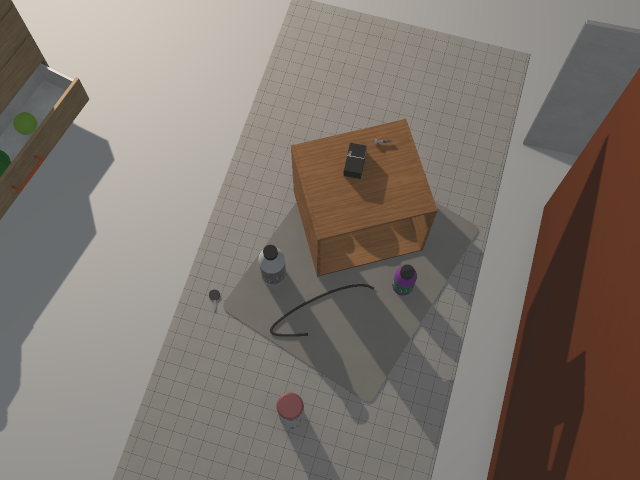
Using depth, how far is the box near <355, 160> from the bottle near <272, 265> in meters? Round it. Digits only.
0.3
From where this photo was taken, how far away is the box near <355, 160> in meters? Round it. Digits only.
1.6
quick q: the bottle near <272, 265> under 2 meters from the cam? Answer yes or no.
yes
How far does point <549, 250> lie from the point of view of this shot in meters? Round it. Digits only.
2.4
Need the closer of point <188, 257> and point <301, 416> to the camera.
point <301, 416>
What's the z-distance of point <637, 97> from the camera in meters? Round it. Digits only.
1.9
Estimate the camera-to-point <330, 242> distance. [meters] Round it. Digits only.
1.8
